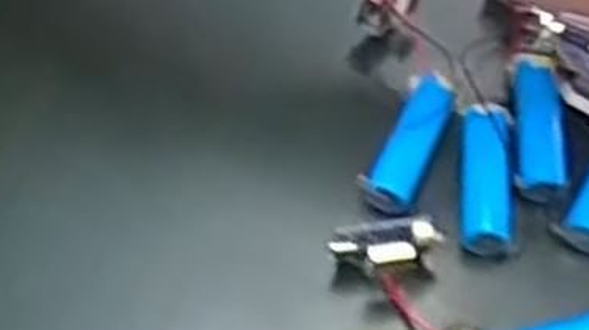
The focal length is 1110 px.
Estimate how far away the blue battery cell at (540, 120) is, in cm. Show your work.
Endpoints: (534, 56), (542, 202)
True size ≈ 4.8 cm
Apparent size = √((542 − 534)² + (202 − 56)²) = 146 px
Depth = focal length × true size / apparent size = 1110 × 4.8 / 146 = 36.5 cm
